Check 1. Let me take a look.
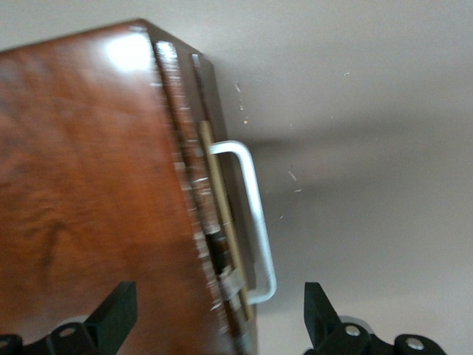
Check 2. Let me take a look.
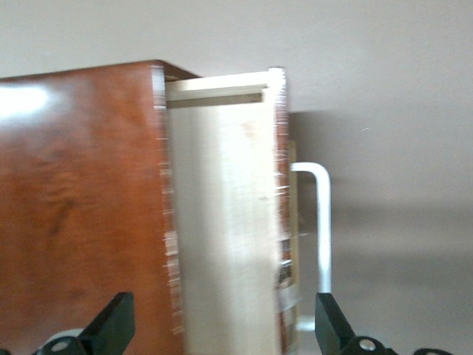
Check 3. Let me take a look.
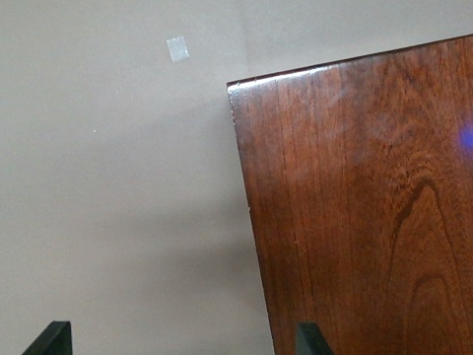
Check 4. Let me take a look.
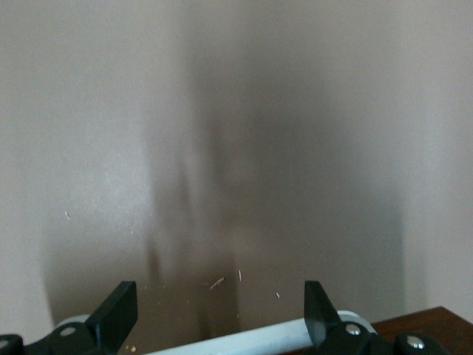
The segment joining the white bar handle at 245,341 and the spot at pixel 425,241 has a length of 26.3 centimeters.
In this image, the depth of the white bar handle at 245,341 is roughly 16.0 centimeters.
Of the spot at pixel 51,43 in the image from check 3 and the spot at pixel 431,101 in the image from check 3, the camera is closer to the spot at pixel 431,101 in the image from check 3.
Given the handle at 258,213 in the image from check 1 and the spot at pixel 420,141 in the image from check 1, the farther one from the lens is the spot at pixel 420,141 in the image from check 1.
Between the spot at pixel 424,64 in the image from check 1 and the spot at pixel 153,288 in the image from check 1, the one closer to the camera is the spot at pixel 153,288 in the image from check 1.
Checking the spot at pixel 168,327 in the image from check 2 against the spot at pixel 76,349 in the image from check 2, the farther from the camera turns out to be the spot at pixel 168,327 in the image from check 2.
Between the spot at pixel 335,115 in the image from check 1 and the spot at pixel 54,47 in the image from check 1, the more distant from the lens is the spot at pixel 335,115 in the image from check 1.
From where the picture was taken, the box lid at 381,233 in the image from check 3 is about 35.1 centimeters away.
